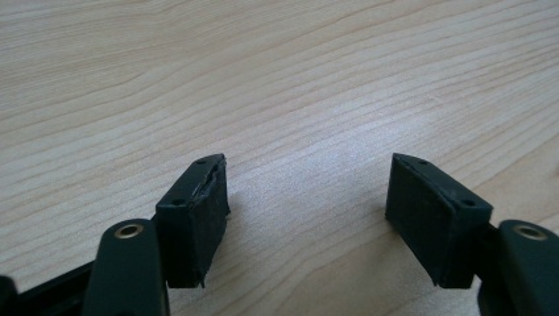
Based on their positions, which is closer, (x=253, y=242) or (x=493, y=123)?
(x=253, y=242)

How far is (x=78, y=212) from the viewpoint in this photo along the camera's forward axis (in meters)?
0.108

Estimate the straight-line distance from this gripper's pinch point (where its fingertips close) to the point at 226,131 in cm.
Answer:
4.0

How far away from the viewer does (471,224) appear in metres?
0.064

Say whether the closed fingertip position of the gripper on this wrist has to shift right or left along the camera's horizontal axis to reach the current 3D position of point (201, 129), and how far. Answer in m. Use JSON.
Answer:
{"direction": "left", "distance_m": 0.044}

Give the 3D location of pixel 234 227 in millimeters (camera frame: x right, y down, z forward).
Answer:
(-17, 25, 104)

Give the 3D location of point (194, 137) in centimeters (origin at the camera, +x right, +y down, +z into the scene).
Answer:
(-3.7, -0.9, 12.4)

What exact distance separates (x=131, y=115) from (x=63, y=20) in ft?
0.304

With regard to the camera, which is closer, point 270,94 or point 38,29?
point 270,94

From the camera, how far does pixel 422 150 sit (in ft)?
0.394

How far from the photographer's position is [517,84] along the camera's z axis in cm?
13.9

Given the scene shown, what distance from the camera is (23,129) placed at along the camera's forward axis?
5.01 inches

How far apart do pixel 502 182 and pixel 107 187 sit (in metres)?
0.157

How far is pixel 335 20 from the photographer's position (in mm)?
165

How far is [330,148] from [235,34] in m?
0.088

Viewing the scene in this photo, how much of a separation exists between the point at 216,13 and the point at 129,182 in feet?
0.370

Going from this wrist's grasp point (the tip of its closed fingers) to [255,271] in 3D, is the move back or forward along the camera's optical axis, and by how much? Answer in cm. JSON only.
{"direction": "back", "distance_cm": 1.7}

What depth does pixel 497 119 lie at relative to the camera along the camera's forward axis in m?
0.128

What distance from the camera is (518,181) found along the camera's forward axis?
0.113 meters

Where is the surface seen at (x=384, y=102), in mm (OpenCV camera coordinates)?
(49, -26, 134)

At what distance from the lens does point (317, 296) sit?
0.303 feet

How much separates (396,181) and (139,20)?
16.7 centimetres

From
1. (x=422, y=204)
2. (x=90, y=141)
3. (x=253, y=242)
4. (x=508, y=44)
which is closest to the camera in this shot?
(x=422, y=204)

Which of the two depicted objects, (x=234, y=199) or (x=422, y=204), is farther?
(x=234, y=199)

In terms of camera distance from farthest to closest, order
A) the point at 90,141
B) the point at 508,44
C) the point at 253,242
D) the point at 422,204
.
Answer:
the point at 508,44 > the point at 90,141 > the point at 253,242 > the point at 422,204

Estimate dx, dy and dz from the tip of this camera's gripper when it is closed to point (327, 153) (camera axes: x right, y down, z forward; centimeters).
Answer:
(1.0, -0.9, 0.6)

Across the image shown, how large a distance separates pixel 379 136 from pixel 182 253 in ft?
0.303
